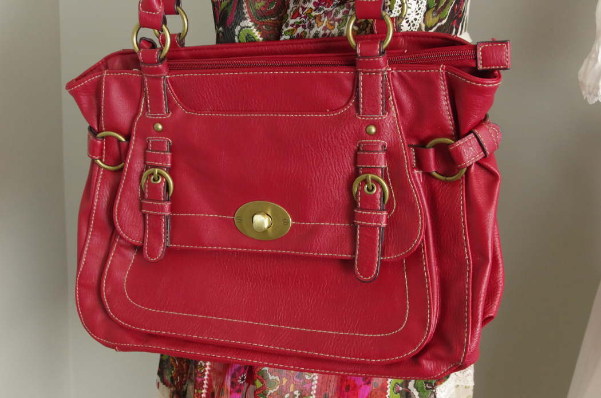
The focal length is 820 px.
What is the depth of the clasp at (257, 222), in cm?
73.6
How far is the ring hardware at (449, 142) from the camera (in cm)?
68.4
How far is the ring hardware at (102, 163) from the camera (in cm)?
78.5
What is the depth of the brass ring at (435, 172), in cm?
68.4
